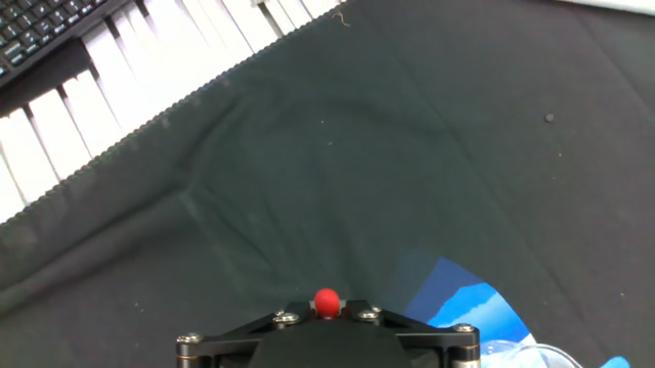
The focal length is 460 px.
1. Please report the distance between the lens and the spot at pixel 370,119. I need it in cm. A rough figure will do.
About 51 cm.
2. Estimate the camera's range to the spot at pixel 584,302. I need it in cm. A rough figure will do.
About 47 cm.
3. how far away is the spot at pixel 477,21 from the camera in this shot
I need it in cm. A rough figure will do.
About 54 cm.
